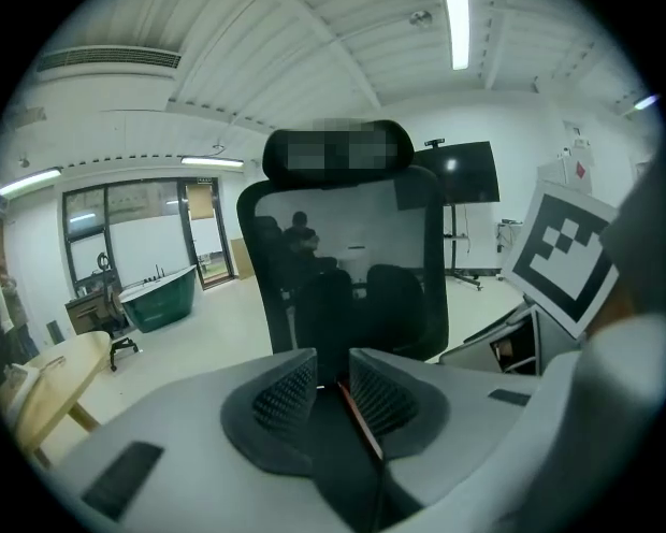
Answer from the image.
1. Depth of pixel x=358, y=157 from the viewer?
0.39 m
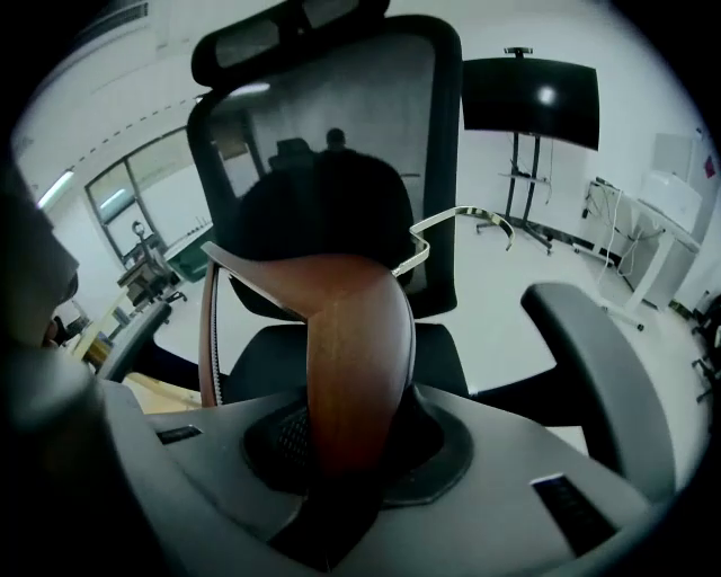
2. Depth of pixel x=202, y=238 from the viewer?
2.45 m
